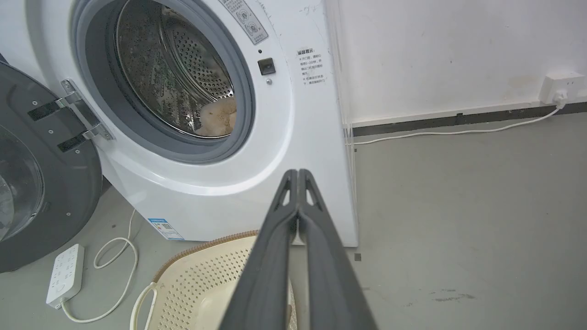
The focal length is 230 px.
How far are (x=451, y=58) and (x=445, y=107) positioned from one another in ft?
0.571

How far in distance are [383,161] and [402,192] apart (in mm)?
160

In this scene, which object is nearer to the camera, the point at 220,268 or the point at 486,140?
the point at 220,268

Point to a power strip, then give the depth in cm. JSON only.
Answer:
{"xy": [64, 275], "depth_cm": 72.7}

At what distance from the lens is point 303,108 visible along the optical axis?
34.1 centimetres

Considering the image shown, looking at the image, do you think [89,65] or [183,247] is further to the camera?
[183,247]

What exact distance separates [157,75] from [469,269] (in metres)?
0.870

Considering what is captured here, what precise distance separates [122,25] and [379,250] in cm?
75.0

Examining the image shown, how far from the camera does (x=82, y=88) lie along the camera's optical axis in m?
0.427

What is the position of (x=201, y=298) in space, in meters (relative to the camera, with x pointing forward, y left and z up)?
(0.563, 0.226, -0.346)

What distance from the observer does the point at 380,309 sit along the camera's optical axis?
46.6 cm

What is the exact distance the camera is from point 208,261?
0.538 metres

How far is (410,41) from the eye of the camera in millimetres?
704

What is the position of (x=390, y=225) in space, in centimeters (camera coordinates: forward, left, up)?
(61.2, -27.1, -17.2)

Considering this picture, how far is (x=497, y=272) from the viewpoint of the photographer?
0.457 metres

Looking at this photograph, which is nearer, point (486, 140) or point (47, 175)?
point (47, 175)

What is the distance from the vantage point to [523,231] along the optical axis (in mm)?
502

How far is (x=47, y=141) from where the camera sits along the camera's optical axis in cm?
41.4
